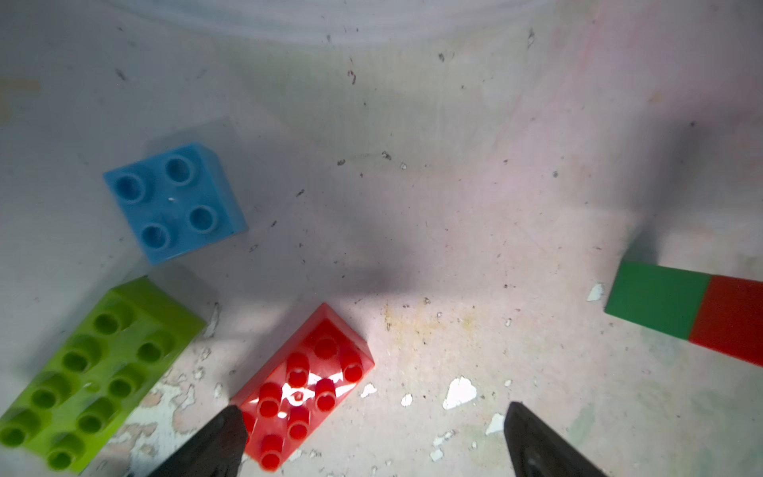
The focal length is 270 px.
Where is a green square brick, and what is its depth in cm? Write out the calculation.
Location: (655, 297)
Opposite edges: (646, 326), (666, 267)
Span in the image = √((666 - 646)² + (326 - 267)²) = 62 px
Actual span ≈ 3.1 cm
Distance from the camera = focal length · actual span / span in the image = 270 · 3.1 / 62 = 13.5 cm
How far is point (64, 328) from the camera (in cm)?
11.0
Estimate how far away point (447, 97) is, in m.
0.126
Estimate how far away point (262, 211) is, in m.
0.118
